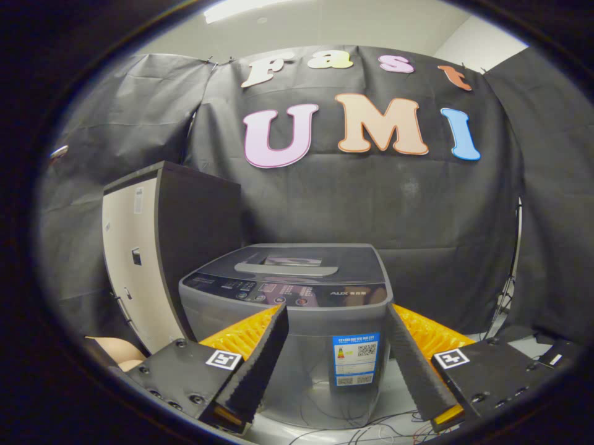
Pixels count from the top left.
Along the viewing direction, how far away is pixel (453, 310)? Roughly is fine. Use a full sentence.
The camera sees pixel (453, 310) at a depth of 58 centimetres.
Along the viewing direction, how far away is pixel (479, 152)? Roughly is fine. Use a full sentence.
The camera sees pixel (479, 152) at a depth of 54 centimetres.
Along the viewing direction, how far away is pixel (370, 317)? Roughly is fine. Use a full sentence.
The camera sees pixel (370, 317) at a depth of 20 centimetres.
